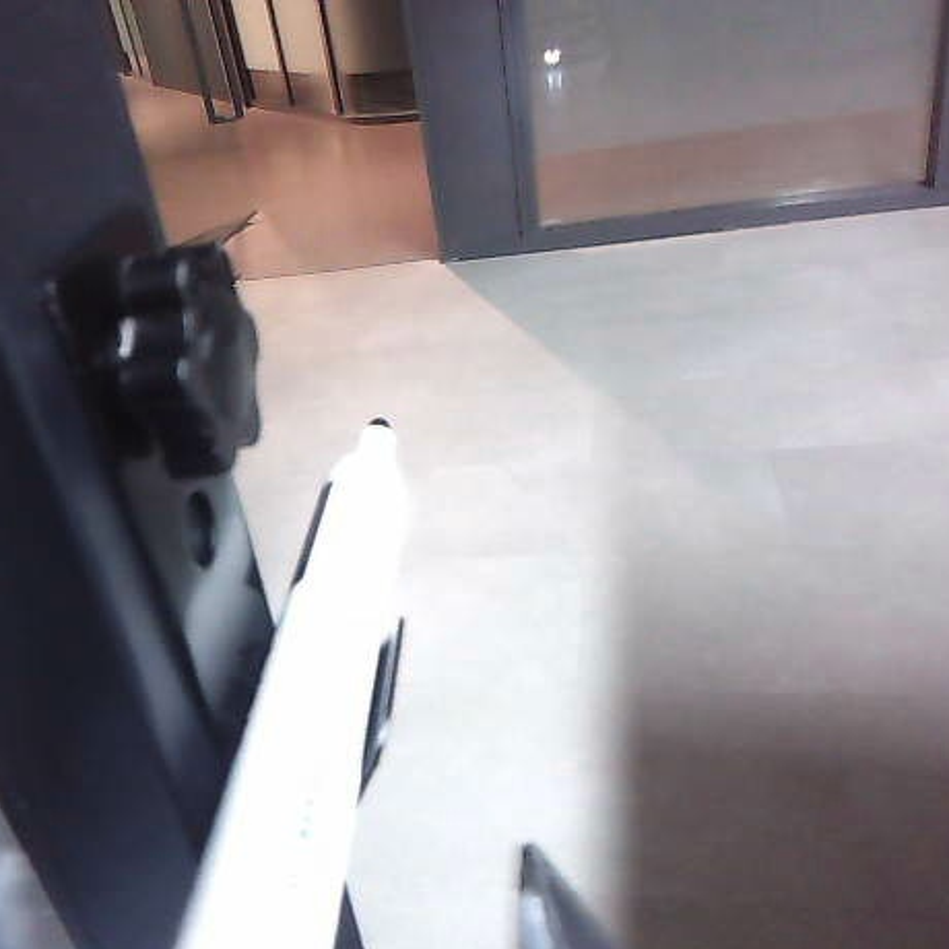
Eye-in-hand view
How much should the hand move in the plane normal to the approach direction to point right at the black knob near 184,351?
left by 0.7 centimeters, then up by 4.8 centimeters
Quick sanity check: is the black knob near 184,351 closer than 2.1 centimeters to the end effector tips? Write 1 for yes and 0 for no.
0
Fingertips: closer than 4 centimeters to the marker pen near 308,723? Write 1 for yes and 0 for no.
1
